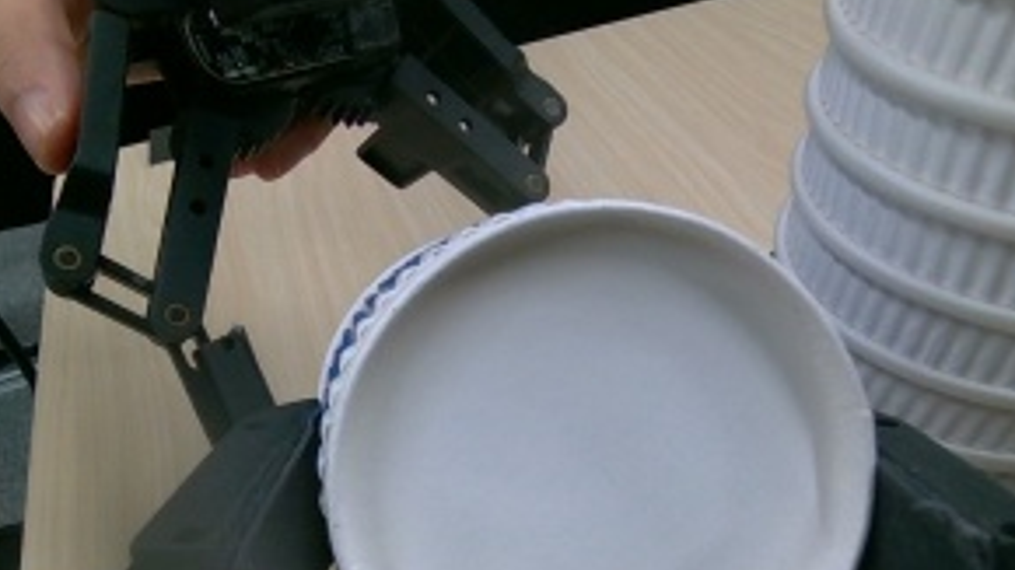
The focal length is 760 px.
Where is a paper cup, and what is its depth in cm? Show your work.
Pixel: (600, 459)
Opposite edges: (323, 477), (873, 477)
Size in pixels = 873 - 323 = 550 px
Real size ~ 5.8 cm
Depth = focal length * real size / size in pixels = 760 * 5.8 / 550 = 8.0 cm
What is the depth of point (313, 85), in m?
0.17
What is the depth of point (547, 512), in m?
0.08
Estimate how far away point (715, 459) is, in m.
0.08
